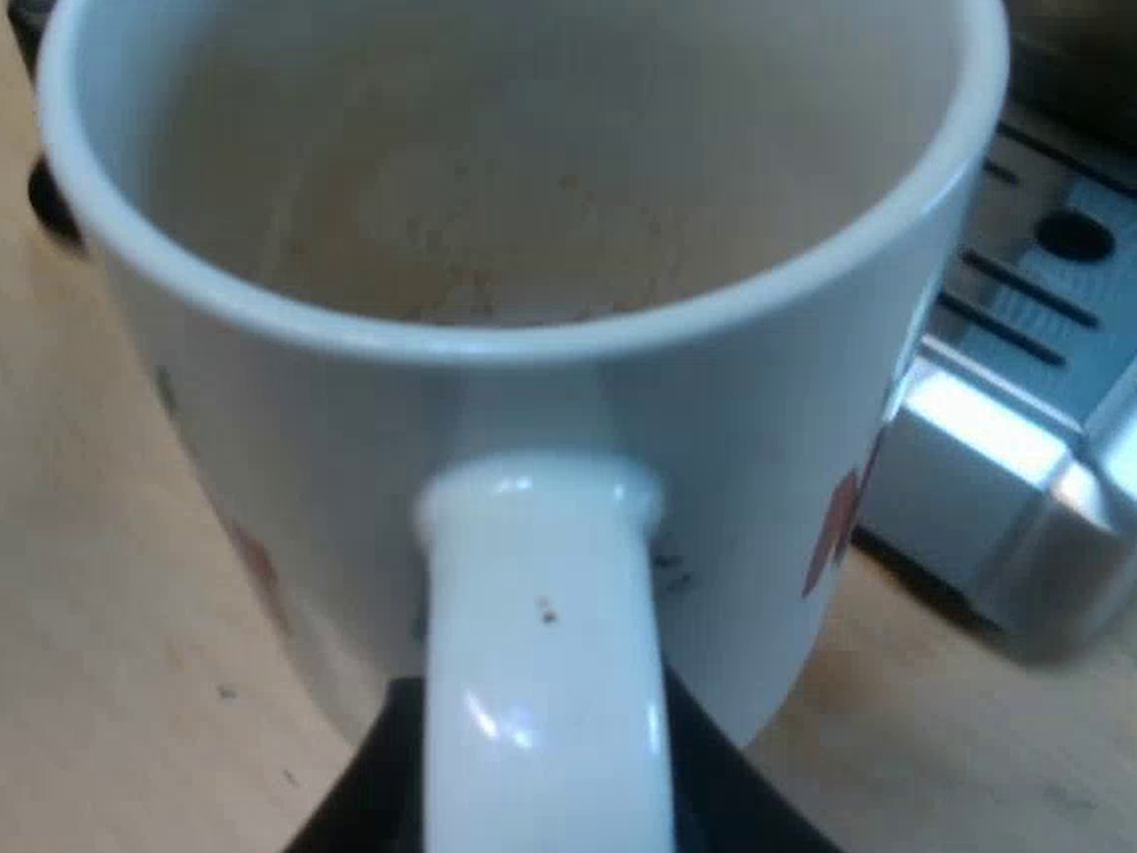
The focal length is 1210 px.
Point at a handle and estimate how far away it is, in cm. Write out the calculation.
Pixel: (548, 808)
Opposite edges: (427, 698), (661, 692)
Apparent span = sqrt((661 - 427)**2 + (698 - 692)**2) = 234 px
Real span ~ 1.6 cm
Distance = focal length * real span / apparent span = 1210 * 1.6 / 234 = 8.3 cm
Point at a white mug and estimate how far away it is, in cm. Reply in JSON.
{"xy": [512, 514], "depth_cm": 9.1}
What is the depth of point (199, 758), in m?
0.272
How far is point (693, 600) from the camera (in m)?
0.115
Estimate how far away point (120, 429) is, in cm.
32.6
